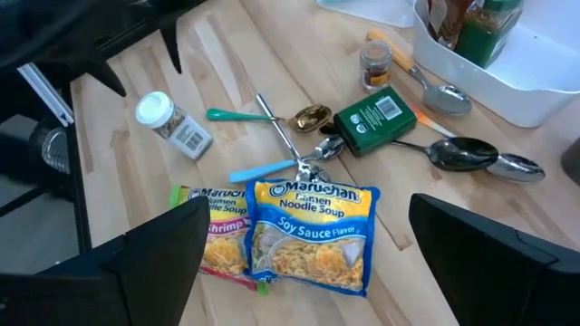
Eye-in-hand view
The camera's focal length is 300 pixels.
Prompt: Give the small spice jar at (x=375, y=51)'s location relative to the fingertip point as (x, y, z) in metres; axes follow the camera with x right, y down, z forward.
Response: (0.095, -0.153, 0.250)

